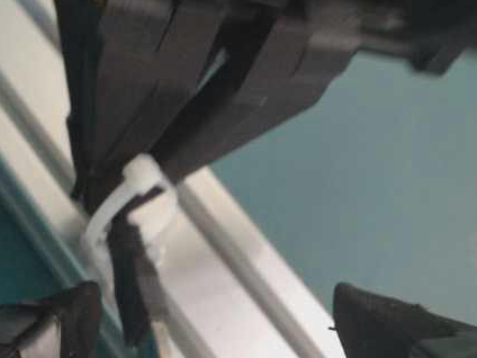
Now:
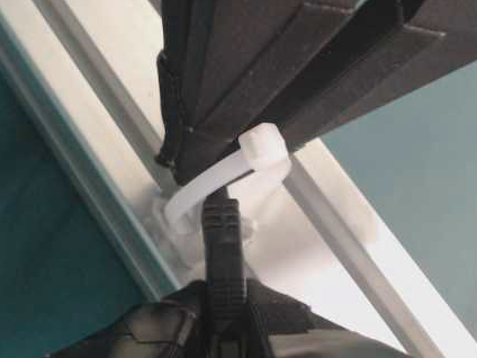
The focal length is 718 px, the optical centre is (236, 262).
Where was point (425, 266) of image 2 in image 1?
[312, 276]
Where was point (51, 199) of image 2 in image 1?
[1, 238]
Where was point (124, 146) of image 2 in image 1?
[55, 192]
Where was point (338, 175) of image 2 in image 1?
[228, 206]
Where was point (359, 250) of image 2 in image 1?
[247, 264]
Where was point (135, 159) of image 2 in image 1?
[65, 201]
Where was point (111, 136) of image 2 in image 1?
[45, 185]
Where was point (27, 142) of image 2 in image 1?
out of view
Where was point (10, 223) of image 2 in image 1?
out of view
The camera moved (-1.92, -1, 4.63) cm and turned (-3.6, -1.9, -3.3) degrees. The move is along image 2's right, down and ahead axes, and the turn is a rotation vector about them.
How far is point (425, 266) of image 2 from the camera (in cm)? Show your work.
Same point in image 1: (312, 276)
Lens distortion: small
Corrected for the turn = (312, 276) rotated by (3.6, 1.9, 3.3) degrees = (337, 236)
Shift in x = 337 - 425 = -88 px
Pixels from centre = 337 - 236 = 101 px
Depth = (focal length * move right - pixels from centre * move ahead) / shift = (718 * (-1.92) - 101 * 4.63) / (-88) = (-1378.56 - 467.63) / (-88) = -1846.19 / (-88) = 21.0 cm
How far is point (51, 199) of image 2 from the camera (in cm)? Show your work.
Same point in image 1: (1, 238)
Lens distortion: small
Corrected for the turn = (1, 238) rotated by (3.6, 1.9, 3.3) degrees = (29, 180)
Shift in x = 29 - 51 = -22 px
Pixels from centre = 29 - 236 = -207 px
Depth = (focal length * move right - pixels from centre * move ahead) / shift = (718 * (-1.92) - (-207) * 4.63) / (-22) = (-1378.56 - (-958.41)) / (-22) = -420.15 / (-22) = 19.1 cm
